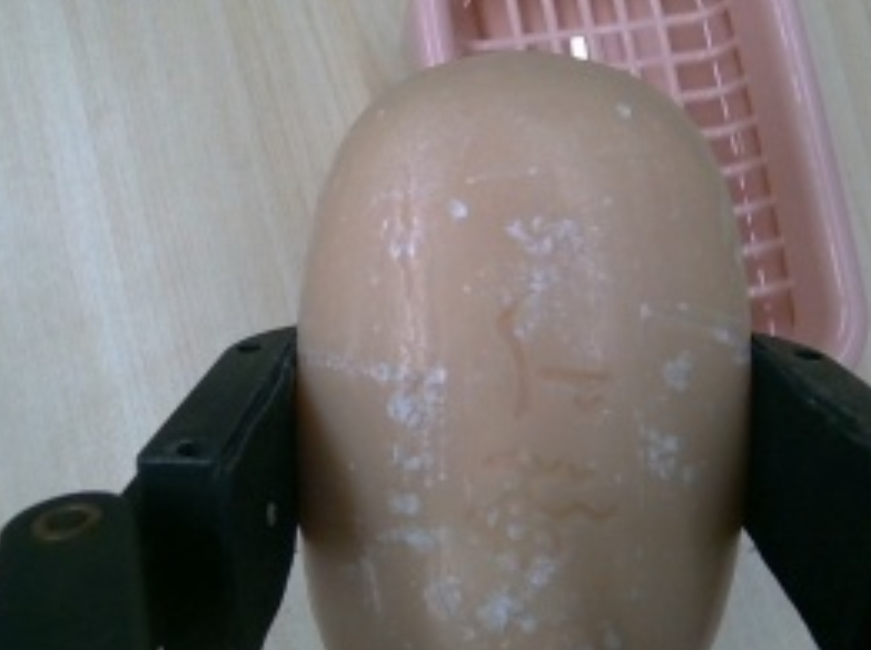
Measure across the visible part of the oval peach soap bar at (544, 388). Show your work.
True size ≈ 4.8 cm
Edge pixels: (302, 388), (745, 388)
Apparent size = 745 − 302 = 443 px
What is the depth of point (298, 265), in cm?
18.1
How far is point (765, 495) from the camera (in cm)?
8.2
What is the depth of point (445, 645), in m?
0.071
